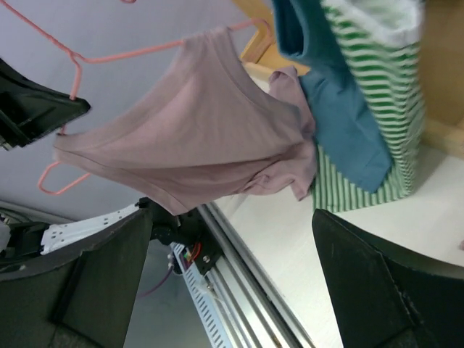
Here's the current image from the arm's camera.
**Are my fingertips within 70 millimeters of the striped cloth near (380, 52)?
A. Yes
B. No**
B

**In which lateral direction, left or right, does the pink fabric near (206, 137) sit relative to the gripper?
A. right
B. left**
B

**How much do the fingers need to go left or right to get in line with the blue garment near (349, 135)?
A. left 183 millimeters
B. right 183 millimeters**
B

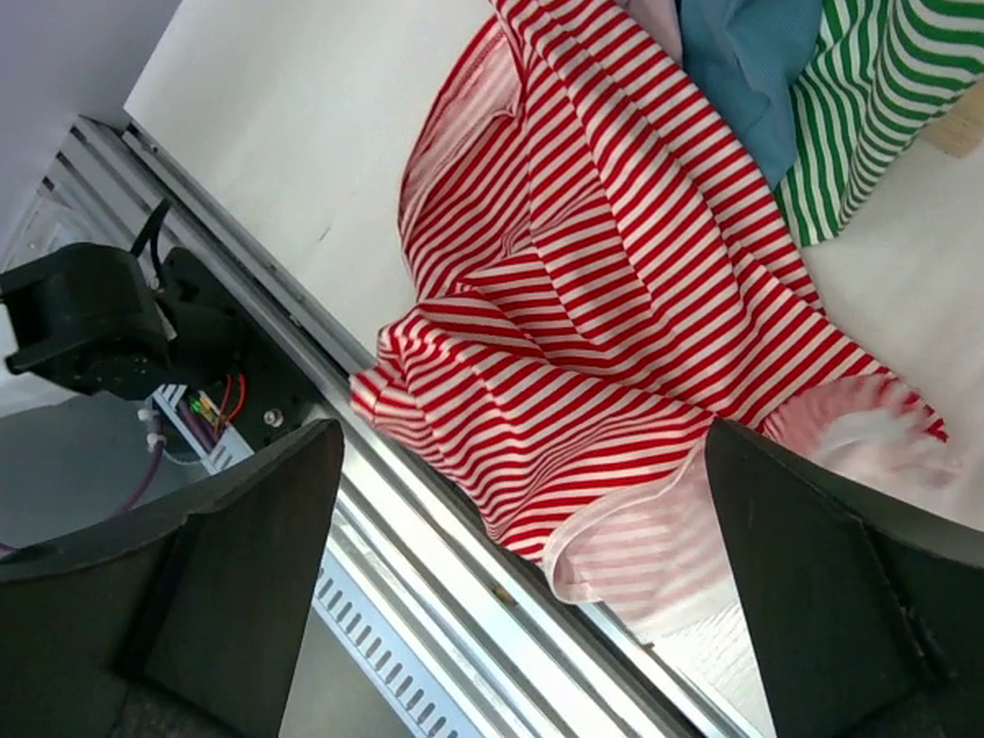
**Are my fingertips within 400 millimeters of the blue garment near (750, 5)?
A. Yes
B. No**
A

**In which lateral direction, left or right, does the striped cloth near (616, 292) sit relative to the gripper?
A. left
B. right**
B

